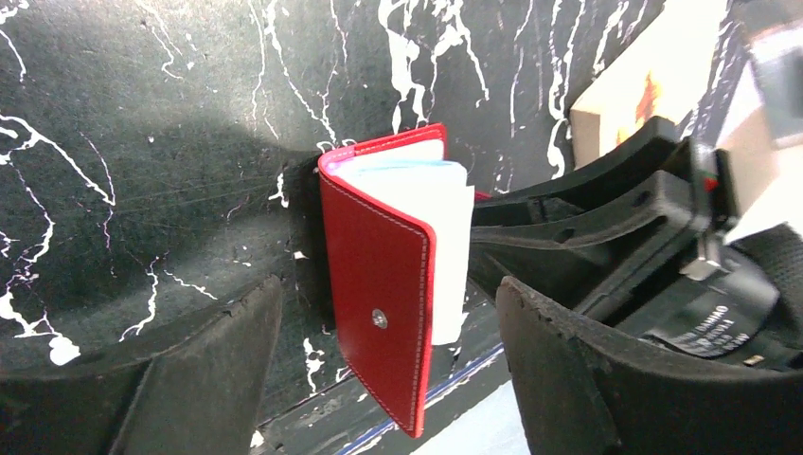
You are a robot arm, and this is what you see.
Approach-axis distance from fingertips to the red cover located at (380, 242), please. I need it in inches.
Measured along the approach axis, the fingertips are short of the red cover located at (380, 242) by 0.6 in.
